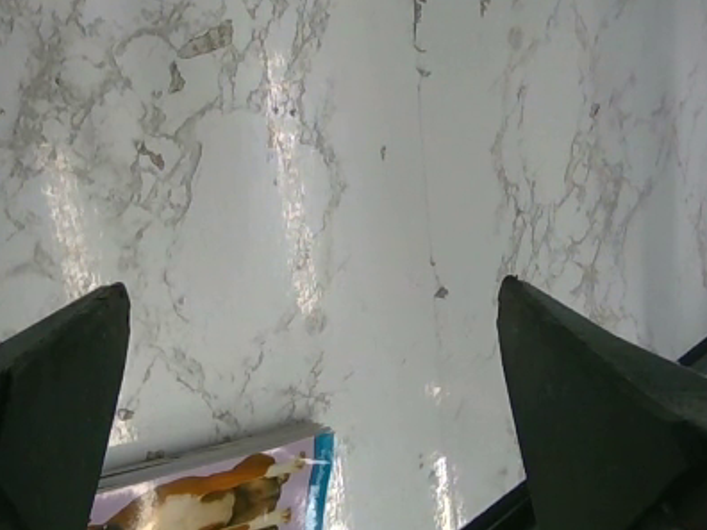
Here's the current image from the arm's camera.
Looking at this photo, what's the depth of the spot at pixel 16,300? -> 23.5 centimetres
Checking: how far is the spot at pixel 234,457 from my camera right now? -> 29.1 centimetres
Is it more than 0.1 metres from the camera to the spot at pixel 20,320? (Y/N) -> Y
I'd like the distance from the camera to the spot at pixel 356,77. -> 31.4 centimetres
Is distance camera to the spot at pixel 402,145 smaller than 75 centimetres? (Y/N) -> Y
